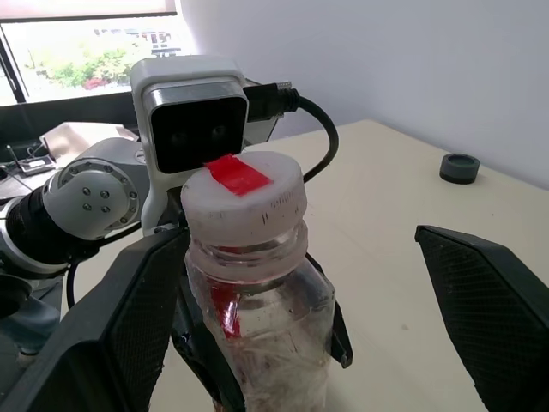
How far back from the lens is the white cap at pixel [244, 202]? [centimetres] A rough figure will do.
Looks like 10 cm.
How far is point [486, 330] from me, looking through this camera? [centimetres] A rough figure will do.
Looks like 7 cm.
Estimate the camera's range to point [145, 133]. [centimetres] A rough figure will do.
Estimated at 14 cm.
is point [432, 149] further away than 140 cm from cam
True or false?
false
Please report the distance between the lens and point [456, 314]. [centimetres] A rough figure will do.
I'd say 8 cm.
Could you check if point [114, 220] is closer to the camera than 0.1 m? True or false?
false
